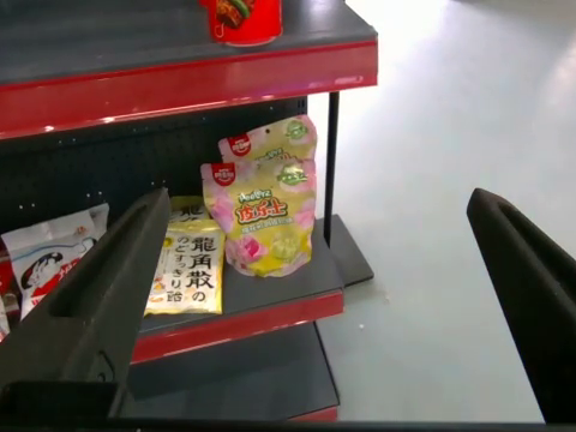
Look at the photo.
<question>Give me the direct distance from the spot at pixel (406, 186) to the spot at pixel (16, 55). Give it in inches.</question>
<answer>56.9 in</answer>
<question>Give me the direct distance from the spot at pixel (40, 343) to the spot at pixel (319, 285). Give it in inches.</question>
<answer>24.3 in</answer>
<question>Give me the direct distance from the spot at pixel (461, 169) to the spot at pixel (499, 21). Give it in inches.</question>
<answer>61.3 in</answer>
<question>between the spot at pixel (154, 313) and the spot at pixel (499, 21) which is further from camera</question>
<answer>the spot at pixel (499, 21)</answer>
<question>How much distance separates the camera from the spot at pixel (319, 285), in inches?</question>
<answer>26.5 in</answer>
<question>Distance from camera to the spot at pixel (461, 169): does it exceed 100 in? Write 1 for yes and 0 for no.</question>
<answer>0</answer>
